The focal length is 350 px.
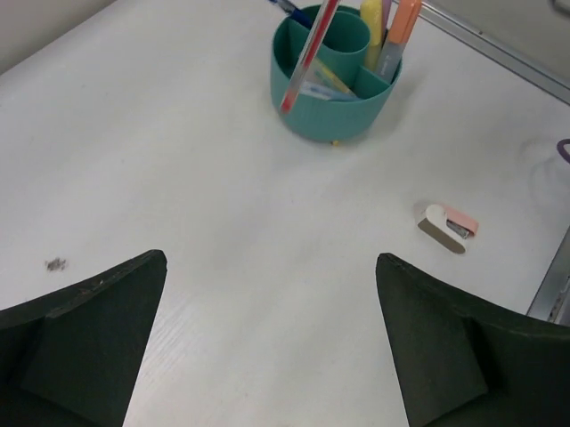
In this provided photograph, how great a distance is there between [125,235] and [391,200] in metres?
0.315

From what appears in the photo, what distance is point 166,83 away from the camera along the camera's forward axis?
1.532 ft

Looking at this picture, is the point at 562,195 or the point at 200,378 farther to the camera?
the point at 562,195

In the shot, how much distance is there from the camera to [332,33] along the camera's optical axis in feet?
1.291

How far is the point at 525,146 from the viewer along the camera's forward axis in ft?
1.546

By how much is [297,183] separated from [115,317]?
335 millimetres

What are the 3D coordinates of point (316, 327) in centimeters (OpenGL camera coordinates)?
(3.7, -11.5, -36.7)

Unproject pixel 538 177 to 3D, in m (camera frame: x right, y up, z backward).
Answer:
(0.340, 0.055, -0.455)

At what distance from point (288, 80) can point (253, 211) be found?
0.149 meters

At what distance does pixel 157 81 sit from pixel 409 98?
348mm

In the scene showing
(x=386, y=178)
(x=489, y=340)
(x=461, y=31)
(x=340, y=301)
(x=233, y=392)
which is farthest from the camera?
(x=461, y=31)

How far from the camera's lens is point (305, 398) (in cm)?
34.3

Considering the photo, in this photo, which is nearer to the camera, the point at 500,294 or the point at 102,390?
the point at 102,390

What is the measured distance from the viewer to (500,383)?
0.064 m

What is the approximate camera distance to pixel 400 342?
0.390 ft

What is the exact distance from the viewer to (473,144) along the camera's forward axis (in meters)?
0.466

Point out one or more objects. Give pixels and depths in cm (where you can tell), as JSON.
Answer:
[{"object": "container", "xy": [334, 99], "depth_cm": 35.9}, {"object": "red pen", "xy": [307, 53]}]

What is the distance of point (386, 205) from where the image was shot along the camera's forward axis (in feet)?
1.392
